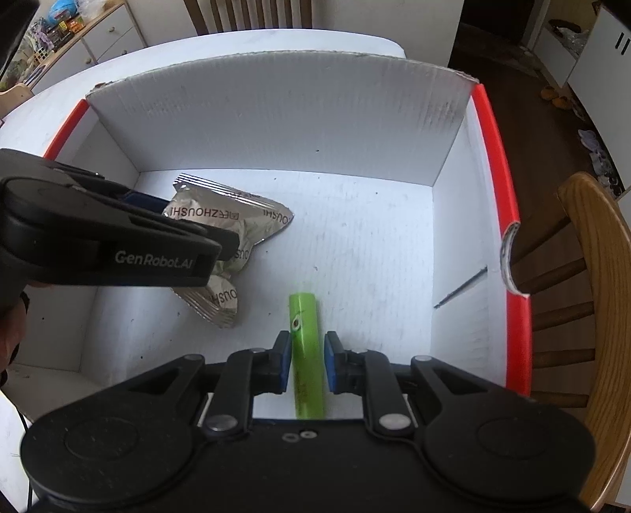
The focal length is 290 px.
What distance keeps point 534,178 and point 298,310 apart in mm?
1538

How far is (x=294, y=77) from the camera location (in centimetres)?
14.8

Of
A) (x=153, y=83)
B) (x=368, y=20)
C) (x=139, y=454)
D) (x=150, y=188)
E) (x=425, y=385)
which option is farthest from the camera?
(x=368, y=20)

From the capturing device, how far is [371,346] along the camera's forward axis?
184 mm

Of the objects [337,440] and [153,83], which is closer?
[337,440]

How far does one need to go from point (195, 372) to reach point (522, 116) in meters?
2.007

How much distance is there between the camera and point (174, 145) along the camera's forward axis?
21.3cm

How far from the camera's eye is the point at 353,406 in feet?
0.548

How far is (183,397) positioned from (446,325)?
14.5 centimetres

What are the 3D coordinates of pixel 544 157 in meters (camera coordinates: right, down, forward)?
(1.288, -0.618, 1.141)

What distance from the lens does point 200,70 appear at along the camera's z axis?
14.5cm

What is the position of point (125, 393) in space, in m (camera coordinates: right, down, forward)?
(-0.048, 0.032, 0.060)

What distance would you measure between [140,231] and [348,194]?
0.172 m

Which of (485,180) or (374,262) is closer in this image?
(485,180)

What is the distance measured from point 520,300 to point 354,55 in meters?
0.144

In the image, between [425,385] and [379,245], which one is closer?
[425,385]

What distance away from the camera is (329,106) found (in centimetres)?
16.6

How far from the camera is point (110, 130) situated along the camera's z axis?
0.188 meters

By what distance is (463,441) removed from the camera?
47 mm

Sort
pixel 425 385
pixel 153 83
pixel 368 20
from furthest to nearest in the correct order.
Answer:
pixel 368 20
pixel 153 83
pixel 425 385

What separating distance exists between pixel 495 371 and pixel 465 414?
0.049 metres

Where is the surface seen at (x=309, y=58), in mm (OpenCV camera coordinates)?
(0, -119, 134)

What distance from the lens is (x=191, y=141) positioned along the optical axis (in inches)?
8.18
